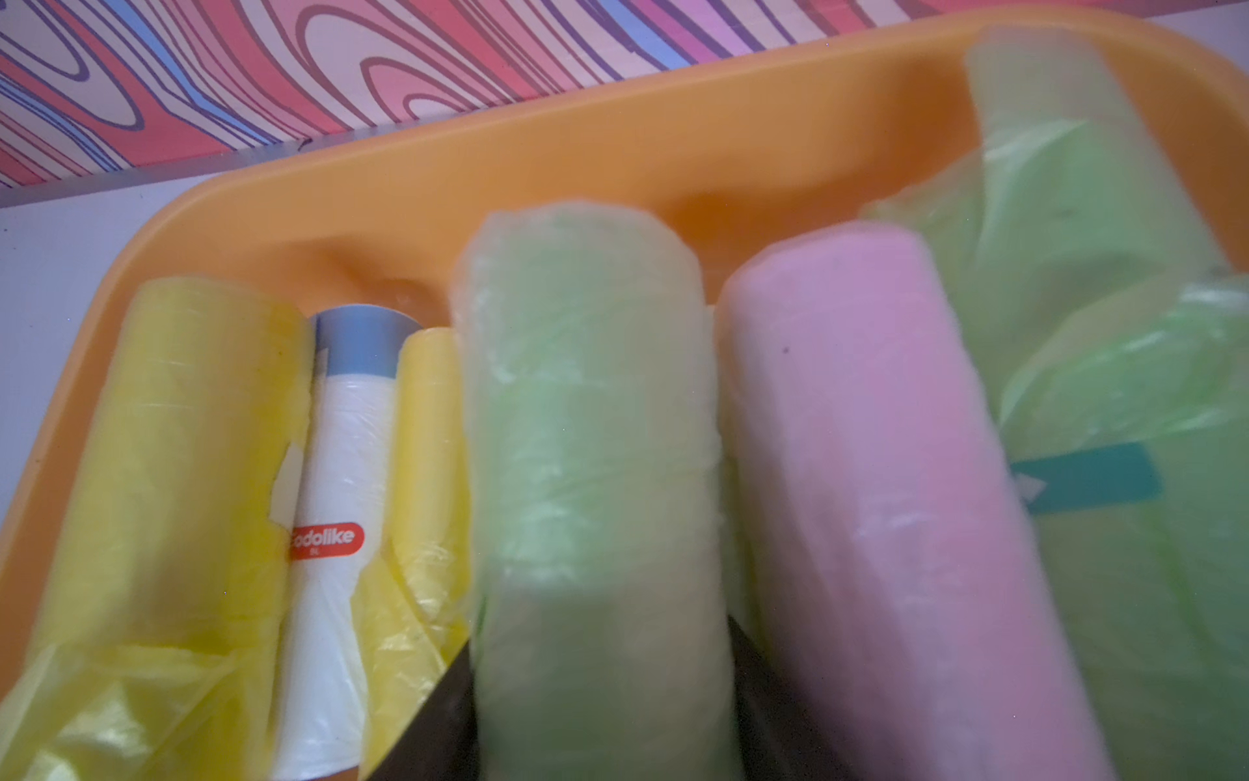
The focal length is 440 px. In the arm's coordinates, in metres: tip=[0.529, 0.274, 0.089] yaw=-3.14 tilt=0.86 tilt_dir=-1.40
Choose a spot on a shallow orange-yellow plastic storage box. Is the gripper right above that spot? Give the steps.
Shallow orange-yellow plastic storage box: at (752, 148)
Where the gripper would land: (605, 639)
Gap right in the picture: about 0.048 m
Gap up in the picture: about 0.145 m
Picture right, in the arm's axes = (cos(yaw), sin(yaw)) = (cos(-3.14), sin(-3.14)) = (-1.000, -0.002)
Picture up, in the arm's axes = (-sin(yaw), cos(yaw)) = (0.002, -1.000)
Move = gap right * picture right + gap up * picture up = 0.048 * (-1.000, -0.002) + 0.145 * (0.002, -1.000) = (-0.048, -0.145) m
New position = tip + move = (0.529, 0.274) + (-0.048, -0.145) = (0.481, 0.129) m
Distance to move = sqrt((-0.048)^2 + (-0.145)^2) = 0.153 m
Lined up (within 0.02 m)? 0.153 >= 0.02, so no
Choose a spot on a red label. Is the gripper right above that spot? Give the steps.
Red label: at (327, 541)
Where the gripper would land: (605, 639)
Gap right in the picture: about -0.101 m
Gap up in the picture: about 0.021 m
Picture right, in the arm's axes = (cos(yaw), sin(yaw)) = (cos(-3.14), sin(-3.14)) = (-1.000, -0.002)
Picture up, in the arm's axes = (-sin(yaw), cos(yaw)) = (0.002, -1.000)
Move = gap right * picture right + gap up * picture up = -0.101 * (-1.000, -0.002) + 0.021 * (0.002, -1.000) = (0.101, -0.021) m
New position = tip + move = (0.529, 0.274) + (0.101, -0.021) = (0.630, 0.253) m
Distance to move = sqrt(0.101^2 + (-0.021)^2) = 0.103 m
Lined up (within 0.02 m)? 0.103 >= 0.02, so no
